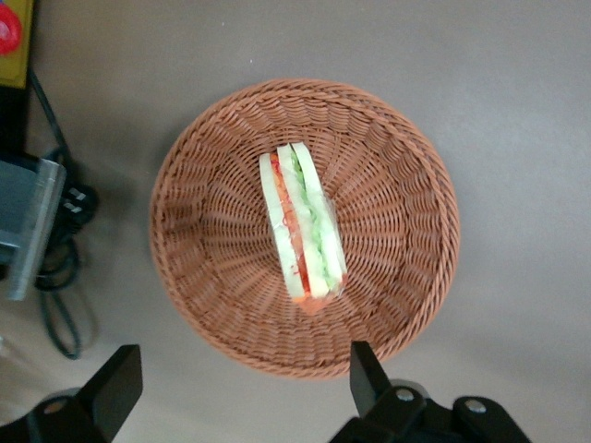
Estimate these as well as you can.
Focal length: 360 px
What's the depth to the spot at 552,426, in centimetres? Roughly is fine. Number only. -> 41
When you look at this picture and think about how far things are from the camera, which would you say is nearer, the sandwich at 302,227 or the round reddish-brown basket at 203,304? -> sandwich
closest to cam between the spot at 521,21 and the spot at 285,271? -> spot at 285,271
Next: depth of the spot at 406,360 minus depth of the spot at 343,164. In centimetres, please. Roughly is fine. Number only. -> 6
How far back from the lens is the spot at 567,172, in centimetres? Roughly is fine. Number only. -> 35
From the spot at 552,426, how far is the sandwich at 302,227, in centimetres? Roughly is fine. Number only. -> 39
Determine the distance from the round reddish-brown basket at 203,304 to the spot at 521,21. In centimetres, please. Roughly is fine. Number only. -> 41
